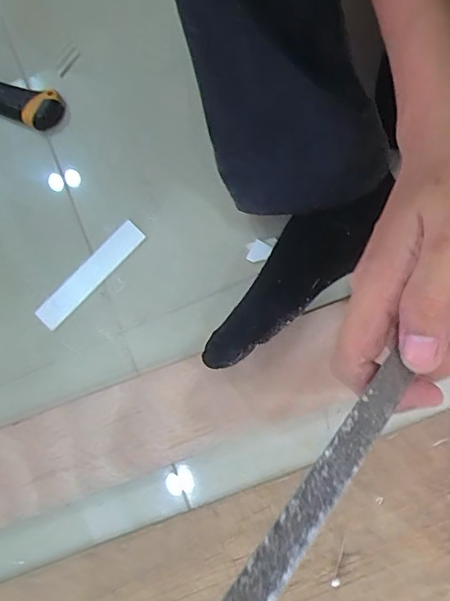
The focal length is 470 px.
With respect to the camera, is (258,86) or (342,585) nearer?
(258,86)

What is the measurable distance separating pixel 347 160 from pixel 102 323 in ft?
0.864

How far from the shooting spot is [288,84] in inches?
13.04

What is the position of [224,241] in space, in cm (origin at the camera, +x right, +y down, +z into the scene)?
(0.0, -5.6, 45.3)

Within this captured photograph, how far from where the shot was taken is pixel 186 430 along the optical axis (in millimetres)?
416

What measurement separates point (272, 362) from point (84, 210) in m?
0.243

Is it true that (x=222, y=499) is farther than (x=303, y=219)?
Yes

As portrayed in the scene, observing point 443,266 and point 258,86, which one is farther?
point 258,86

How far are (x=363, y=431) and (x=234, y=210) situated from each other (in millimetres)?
311

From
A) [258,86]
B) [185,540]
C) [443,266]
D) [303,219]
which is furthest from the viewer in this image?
[185,540]

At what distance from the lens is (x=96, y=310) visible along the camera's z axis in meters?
0.455

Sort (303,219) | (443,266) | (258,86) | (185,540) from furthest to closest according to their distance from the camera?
(185,540), (303,219), (258,86), (443,266)

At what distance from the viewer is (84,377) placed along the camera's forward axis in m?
0.440

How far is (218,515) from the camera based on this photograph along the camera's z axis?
1.346 ft

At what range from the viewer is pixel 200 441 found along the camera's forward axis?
0.415m

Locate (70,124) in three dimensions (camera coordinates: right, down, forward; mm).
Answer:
(-158, -180, 485)

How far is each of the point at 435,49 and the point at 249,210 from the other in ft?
0.651

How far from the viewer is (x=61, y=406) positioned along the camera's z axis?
0.430m

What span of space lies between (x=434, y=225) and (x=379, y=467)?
29.2cm

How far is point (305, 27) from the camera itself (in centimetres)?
32.1

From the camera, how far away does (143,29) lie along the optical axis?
1.930ft

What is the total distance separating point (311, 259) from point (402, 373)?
0.192 m

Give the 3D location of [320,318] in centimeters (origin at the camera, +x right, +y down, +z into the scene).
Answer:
(8.5, 1.6, 42.1)
